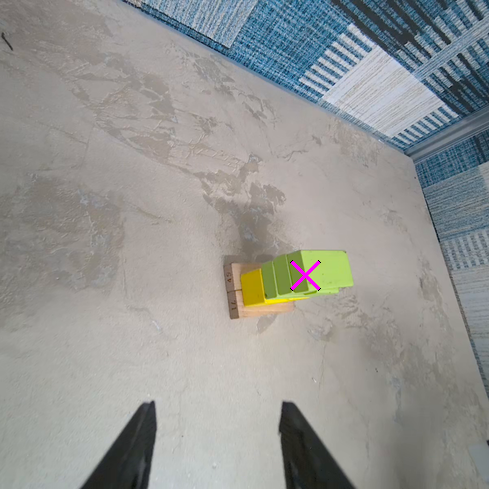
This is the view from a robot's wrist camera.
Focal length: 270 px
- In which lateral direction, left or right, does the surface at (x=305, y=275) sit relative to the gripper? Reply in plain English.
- Measured against the claw, the surface at (x=305, y=275) lies right.
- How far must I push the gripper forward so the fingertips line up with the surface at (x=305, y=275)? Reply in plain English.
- The gripper's remaining advance to be level with the surface at (x=305, y=275) is 112 mm.
